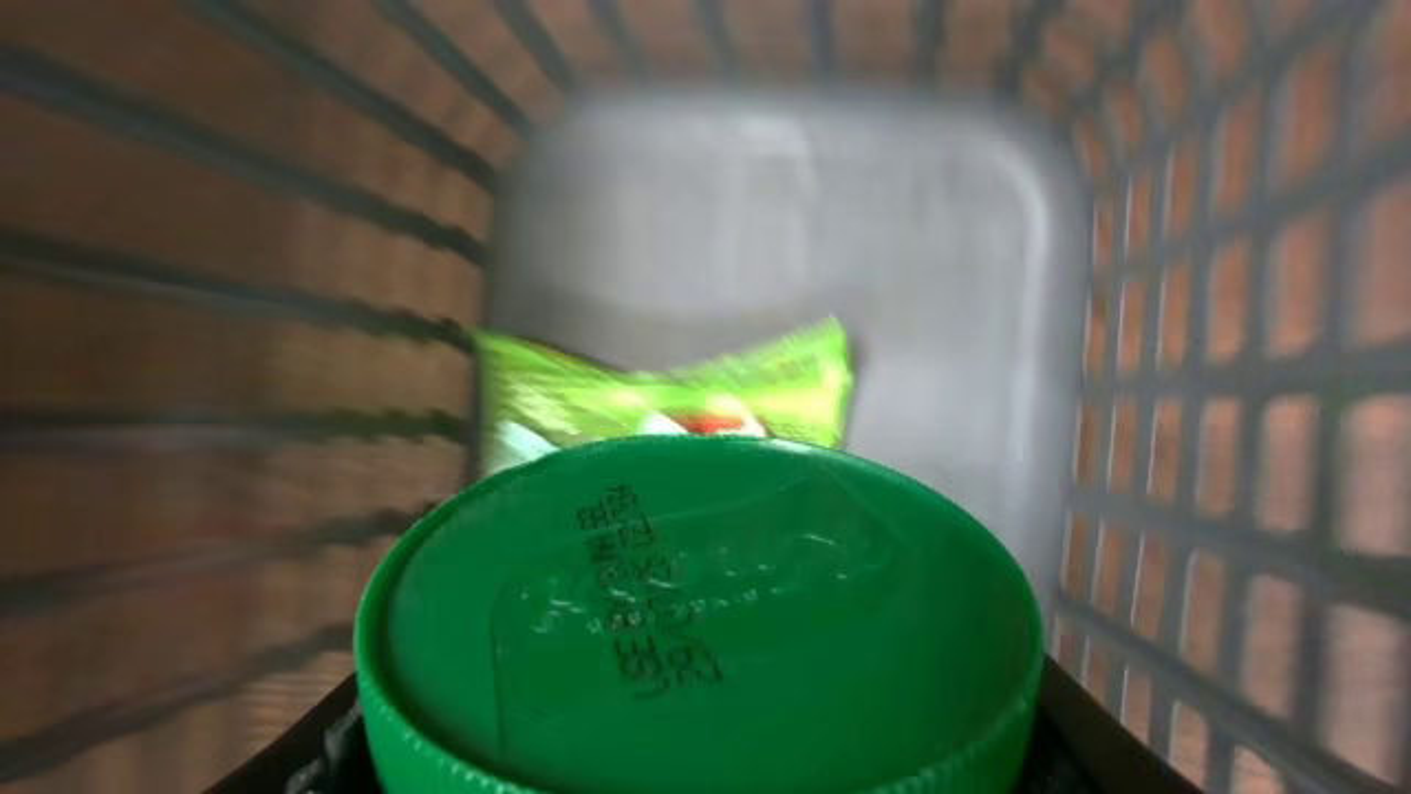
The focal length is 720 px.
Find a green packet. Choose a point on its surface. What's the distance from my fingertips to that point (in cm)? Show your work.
Where the fingertips would meet: at (700, 652), depth ~ 9.5 cm
Green packet: at (664, 393), depth ~ 25.7 cm
Ahead = object depth - fingertip depth = 25.7 - 9.5 = 16.2 cm
Right of the fingertips ~ -1.5 cm
Down from the fingertips ~ -3.6 cm
Total distance = sqrt(ahead**2 + right**2 + down**2) = sqrt(16.2**2 + (-1.5)**2 + (-3.6)**2) = 16.7 cm
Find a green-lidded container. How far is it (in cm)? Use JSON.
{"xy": [699, 607], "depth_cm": 6.8}
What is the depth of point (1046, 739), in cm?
6.3
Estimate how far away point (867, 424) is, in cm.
27.0
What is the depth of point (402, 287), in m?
0.25
